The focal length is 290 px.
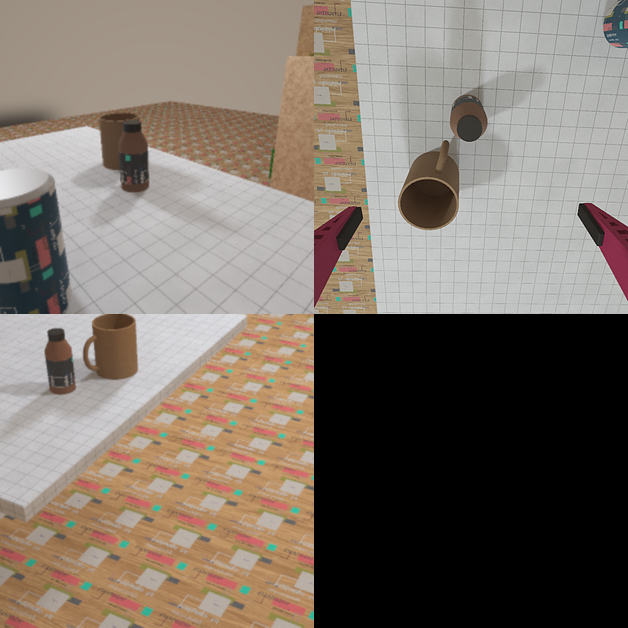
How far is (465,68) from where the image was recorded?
1.370 ft

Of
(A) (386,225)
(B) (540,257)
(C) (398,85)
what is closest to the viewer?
(C) (398,85)

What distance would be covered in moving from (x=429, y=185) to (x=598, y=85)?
1.009ft

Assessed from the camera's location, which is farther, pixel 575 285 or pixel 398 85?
pixel 575 285

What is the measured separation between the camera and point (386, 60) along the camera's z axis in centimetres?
41.0

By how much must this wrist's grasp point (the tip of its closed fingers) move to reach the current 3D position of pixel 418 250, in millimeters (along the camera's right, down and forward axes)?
(-95, 144, 381)

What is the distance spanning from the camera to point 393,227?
50.8 cm

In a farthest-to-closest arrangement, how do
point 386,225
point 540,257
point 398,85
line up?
point 540,257 → point 386,225 → point 398,85

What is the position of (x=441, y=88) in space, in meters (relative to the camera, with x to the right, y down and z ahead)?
(-0.044, -0.102, 0.427)

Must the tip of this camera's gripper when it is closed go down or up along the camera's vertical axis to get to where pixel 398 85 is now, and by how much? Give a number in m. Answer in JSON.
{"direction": "up", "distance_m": 0.133}

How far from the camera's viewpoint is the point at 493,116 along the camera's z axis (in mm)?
444

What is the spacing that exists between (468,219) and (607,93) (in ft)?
1.006

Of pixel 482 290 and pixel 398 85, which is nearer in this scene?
pixel 398 85

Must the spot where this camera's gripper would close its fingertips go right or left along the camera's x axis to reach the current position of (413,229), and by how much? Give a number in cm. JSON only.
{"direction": "left", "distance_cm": 10.2}

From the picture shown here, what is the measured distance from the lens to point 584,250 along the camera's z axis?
0.540 meters

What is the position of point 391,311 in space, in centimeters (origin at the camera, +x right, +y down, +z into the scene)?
(-16.0, 31.0, 57.7)

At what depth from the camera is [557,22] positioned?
0.401 m

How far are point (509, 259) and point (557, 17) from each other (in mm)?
416

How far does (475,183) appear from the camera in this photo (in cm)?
48.3

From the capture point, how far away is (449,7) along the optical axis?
38.9cm

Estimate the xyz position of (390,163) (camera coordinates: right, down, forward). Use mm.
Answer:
(-130, 10, 466)

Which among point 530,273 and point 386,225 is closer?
point 386,225

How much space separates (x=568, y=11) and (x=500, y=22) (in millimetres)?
94

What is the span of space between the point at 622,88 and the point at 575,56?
0.091m

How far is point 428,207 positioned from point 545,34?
1.009ft

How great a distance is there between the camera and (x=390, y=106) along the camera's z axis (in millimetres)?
433

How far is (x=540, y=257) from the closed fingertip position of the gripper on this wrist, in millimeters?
450
